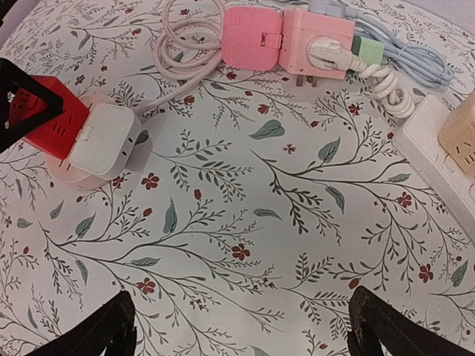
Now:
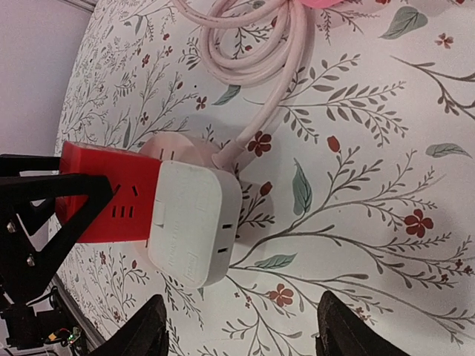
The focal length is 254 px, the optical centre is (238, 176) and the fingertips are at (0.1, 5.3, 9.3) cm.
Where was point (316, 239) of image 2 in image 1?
[175, 251]
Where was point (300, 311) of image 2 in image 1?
[159, 298]
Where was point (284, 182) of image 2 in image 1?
[160, 211]
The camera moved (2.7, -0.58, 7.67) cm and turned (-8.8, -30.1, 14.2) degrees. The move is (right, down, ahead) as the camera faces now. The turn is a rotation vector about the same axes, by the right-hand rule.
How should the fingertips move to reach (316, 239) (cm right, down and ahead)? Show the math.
Same point in image 1: (175, 251)
Lens distortion: too large to triangulate
Estimated depth: about 13.3 cm
Right of the camera: about 4.3 cm
Down from the camera: about 3.5 cm
From the fingertips = (right, down, depth) - fingertips = (4.3, 3.5, 13.3) - (0.1, 5.3, 9.3) = (4.2, -1.8, 4.0) cm
Between the fingers? no
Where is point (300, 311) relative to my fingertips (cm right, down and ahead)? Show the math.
Same point in image 1: (159, 298)
Lens distortion: significant, but it mostly cancels in the depth
Corrected for the turn = (159, 298) rotated by (8.8, 30.1, -14.2) degrees = (322, 252)
Parallax in y = 252 - 311 = -59 px
Pixels from centre = 252 - 176 = 76 px
Depth = (focal length * move down - pixels from centre * move ahead) / parallax = (254 * (-0.58) - 76 * 7.67) / (-59) = (-147.32 - 582.92) / (-59) = -730.24 / (-59) = 12.4 cm
Right of the camera: about 3.4 cm
Down from the camera: about 7.4 cm
From the fingertips = (right, down, depth) - fingertips = (3.4, 7.4, 12.4) - (0.1, 5.3, 9.3) = (3.3, 2.1, 3.1) cm
Between the fingers? no
